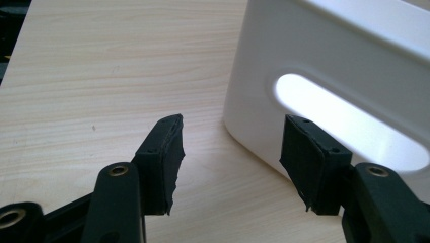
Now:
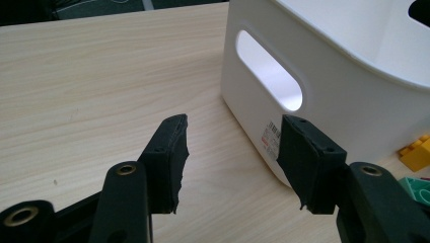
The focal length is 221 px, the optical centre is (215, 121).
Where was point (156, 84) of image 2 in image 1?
[194, 54]
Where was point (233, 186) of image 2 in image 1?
[260, 160]
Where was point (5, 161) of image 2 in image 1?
[51, 102]
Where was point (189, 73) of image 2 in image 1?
[227, 48]
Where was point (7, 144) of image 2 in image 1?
[54, 87]
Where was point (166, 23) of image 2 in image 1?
out of view
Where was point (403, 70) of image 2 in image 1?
out of view
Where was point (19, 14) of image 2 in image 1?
out of view
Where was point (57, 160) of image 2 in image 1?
[96, 108]
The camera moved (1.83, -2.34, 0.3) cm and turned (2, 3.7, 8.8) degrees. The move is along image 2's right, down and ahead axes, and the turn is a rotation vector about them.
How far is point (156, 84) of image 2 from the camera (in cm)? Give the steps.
Match in image 1: (194, 54)
Lens distortion: small
Without the rotation = (194, 54) rotated by (-2, -3.7, -8.8) degrees = (170, 67)
Disparity in y = 67 − 84 = -17 px
Pixels from centre = 67 − 121 = -54 px
Depth = (focal length × move down − pixels from centre × move ahead) / disparity = (221 × (-2.34) − (-54) × 0.3) / (-17) = (-517.14 − (-16.2)) / (-17) = -500.94 / (-17) = 29.5 cm
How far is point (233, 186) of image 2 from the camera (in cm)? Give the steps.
Match in image 1: (260, 160)
Lens distortion: small
Without the rotation = (260, 160) rotated by (-2, -3.7, -8.8) degrees = (252, 161)
Disparity in y = 161 − 186 = -25 px
Pixels from centre = 161 − 121 = 40 px
Depth = (focal length × move down − pixels from centre × move ahead) / disparity = (221 × (-2.34) − 40 × 0.3) / (-25) = (-517.14 − 12) / (-25) = -529.14 / (-25) = 21.2 cm
